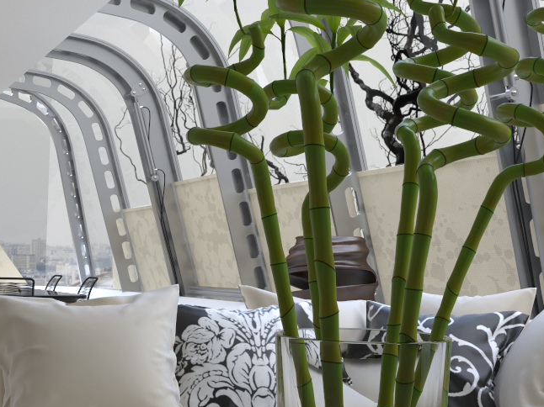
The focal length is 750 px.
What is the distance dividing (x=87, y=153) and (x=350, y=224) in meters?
5.66

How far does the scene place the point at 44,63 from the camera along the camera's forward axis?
27.6 ft

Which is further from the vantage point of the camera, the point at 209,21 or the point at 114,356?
the point at 209,21

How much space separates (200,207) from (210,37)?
1757 mm

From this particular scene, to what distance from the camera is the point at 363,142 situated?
5253 mm

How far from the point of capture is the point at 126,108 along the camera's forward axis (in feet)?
27.9

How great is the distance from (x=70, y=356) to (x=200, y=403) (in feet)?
1.34

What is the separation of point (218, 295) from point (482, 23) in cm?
425

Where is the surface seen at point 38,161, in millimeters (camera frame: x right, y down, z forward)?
(-3223, -581, 10452)

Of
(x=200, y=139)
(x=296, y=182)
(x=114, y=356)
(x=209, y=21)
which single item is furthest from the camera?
(x=209, y=21)

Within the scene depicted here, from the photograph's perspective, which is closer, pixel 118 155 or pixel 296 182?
pixel 296 182

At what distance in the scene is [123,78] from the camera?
7.65 metres

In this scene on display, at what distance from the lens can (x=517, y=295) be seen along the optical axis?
2.81 meters

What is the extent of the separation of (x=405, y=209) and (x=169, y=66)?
21.6 feet

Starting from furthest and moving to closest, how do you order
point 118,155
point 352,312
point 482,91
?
point 118,155
point 482,91
point 352,312

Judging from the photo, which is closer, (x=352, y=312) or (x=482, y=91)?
(x=352, y=312)

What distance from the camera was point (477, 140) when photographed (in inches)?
31.6

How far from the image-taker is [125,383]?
2.04 metres

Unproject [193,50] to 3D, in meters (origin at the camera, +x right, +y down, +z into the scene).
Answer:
(-0.66, -1.30, 6.44)

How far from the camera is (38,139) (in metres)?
10.4

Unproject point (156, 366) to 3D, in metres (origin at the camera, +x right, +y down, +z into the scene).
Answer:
(-0.33, 0.47, 2.12)

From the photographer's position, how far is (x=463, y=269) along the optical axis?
2.81ft

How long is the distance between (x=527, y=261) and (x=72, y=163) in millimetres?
7867
